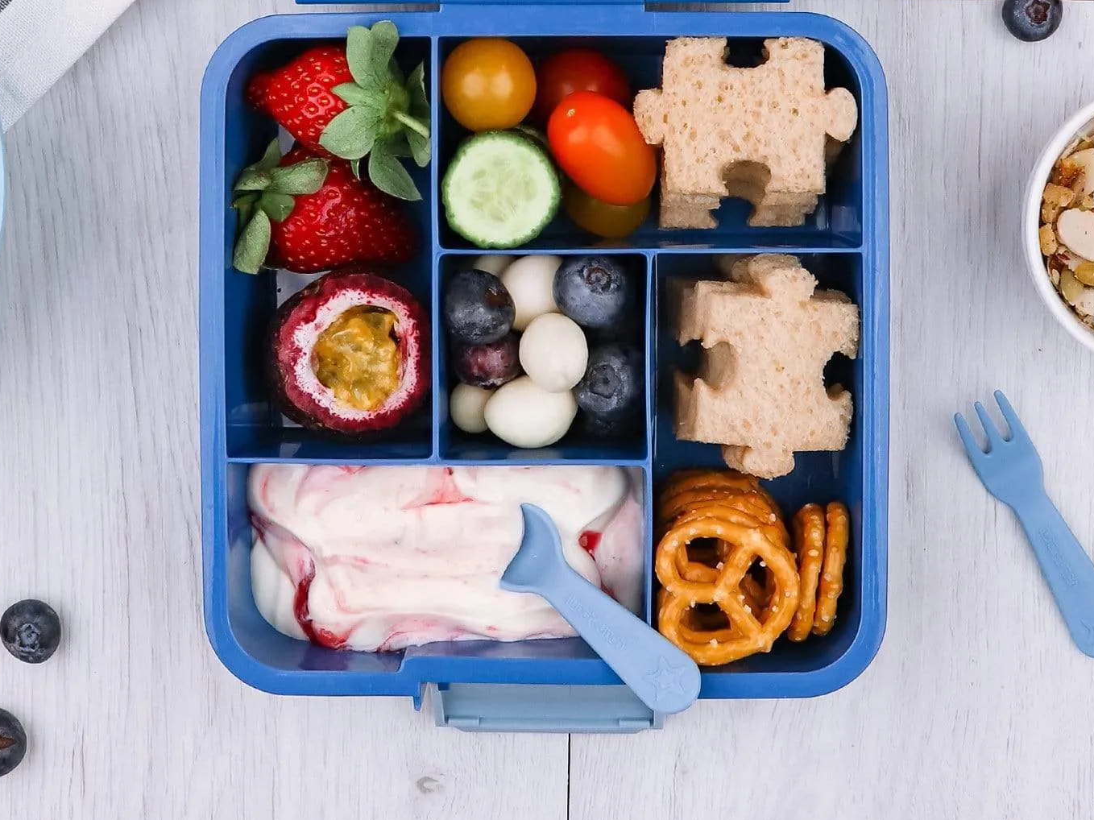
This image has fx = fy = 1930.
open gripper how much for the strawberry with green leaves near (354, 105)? 36 millimetres
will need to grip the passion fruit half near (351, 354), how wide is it 42 millimetres
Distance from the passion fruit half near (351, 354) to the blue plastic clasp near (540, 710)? 107 millimetres
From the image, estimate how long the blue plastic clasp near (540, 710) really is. 61 millimetres
